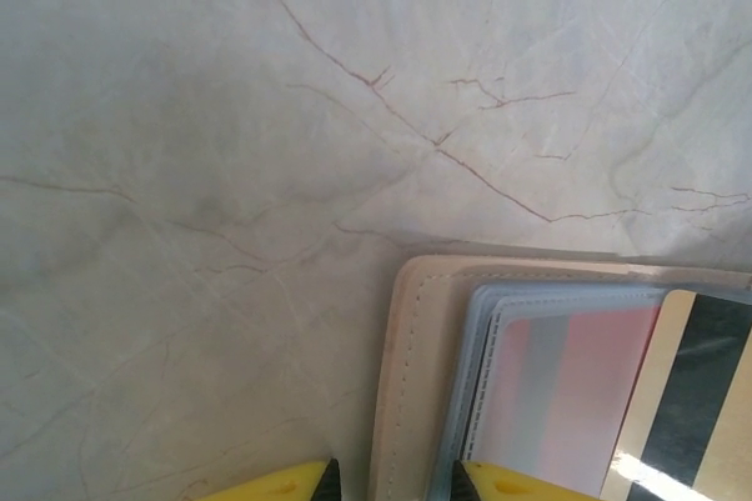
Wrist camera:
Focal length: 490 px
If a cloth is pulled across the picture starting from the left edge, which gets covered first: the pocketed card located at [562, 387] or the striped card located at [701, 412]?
the pocketed card
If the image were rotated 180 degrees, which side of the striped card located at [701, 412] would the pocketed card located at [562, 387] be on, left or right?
right
